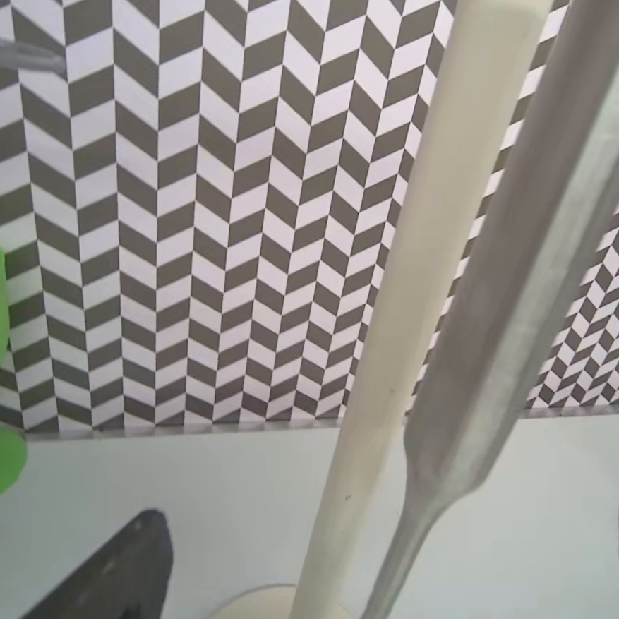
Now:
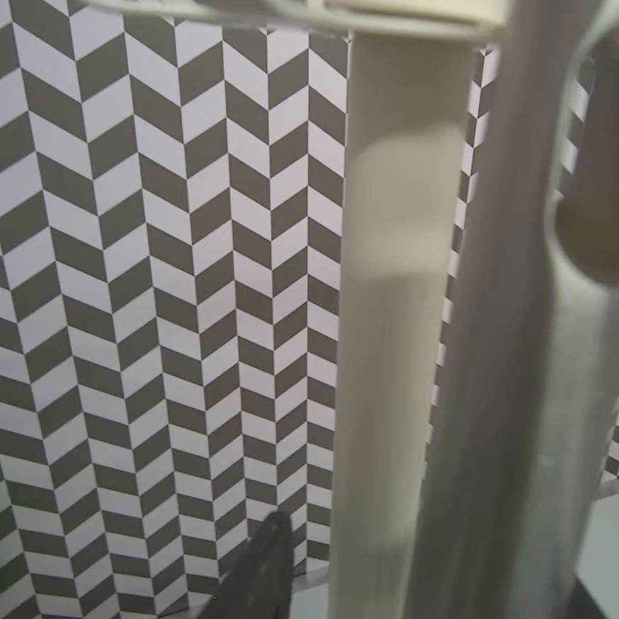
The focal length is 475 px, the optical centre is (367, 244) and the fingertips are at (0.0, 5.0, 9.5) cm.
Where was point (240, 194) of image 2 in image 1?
[295, 40]
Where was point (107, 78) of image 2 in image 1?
out of view
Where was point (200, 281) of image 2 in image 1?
[243, 119]
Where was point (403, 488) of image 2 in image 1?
[460, 236]
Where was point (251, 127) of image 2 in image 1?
out of view
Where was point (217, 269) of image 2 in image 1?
[261, 111]
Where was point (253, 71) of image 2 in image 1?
out of view
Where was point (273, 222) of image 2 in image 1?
[320, 77]
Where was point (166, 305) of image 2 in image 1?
[209, 135]
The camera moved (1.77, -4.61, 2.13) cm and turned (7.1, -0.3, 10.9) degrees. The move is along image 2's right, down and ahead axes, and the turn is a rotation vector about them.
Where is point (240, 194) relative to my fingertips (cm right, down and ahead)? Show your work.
Same point in image 1: (295, 40)
Lens distortion: small, but non-square pixels can throw off triangulation
Depth by eye ≈ 31.3 cm
Right of the camera ≈ -8.5 cm
Down from the camera ≈ -3.1 cm
From the fingertips = (right, down, depth) − fingertips = (-8.5, -3.1, 31.3) − (0.0, 5.0, 9.5) = (-8.5, -8.1, 21.8) cm
Between the fingers? no
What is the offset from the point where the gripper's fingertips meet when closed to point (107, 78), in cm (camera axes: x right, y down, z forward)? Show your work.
Same point in image 1: out of view, so can't triangulate
Depth by eye ≈ 27.0 cm
Right of the camera ≈ -14.9 cm
Down from the camera ≈ -8.9 cm
From the fingertips = (right, down, depth) − fingertips = (-14.9, -8.9, 27.0) − (0.0, 5.0, 9.5) = (-14.9, -13.9, 17.5) cm
Between the fingers? no
